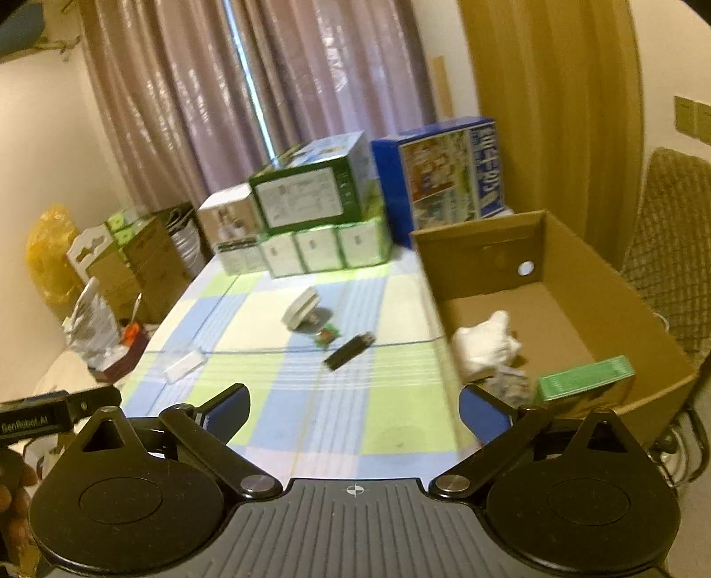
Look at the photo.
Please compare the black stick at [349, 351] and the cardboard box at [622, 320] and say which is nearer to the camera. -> It looks like the cardboard box is nearer.
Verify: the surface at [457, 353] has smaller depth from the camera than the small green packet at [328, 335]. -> yes
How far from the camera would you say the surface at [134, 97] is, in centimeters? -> Approximately 128.9 centimeters.
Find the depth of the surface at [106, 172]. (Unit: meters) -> It's roughly 1.562 meters from the lens.
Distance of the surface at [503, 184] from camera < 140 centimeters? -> yes
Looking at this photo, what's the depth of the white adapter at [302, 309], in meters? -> About 0.513 meters.
